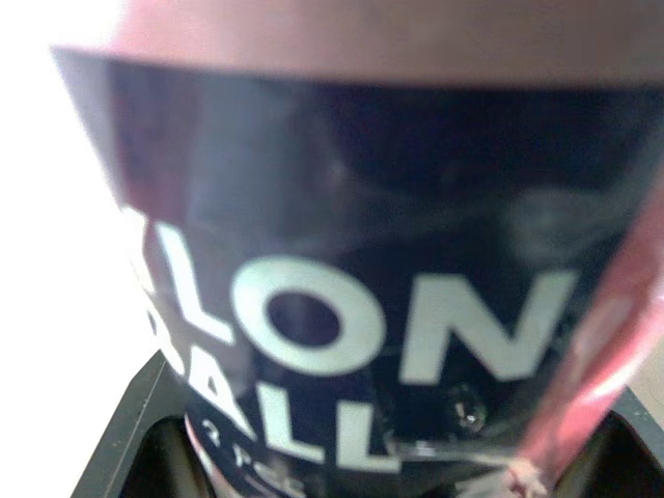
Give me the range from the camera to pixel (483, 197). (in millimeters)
It's about 41 millimeters away.
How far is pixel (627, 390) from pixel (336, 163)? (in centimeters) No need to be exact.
Looks like 6 centimeters.
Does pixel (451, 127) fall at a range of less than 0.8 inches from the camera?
no
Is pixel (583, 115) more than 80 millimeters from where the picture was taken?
no
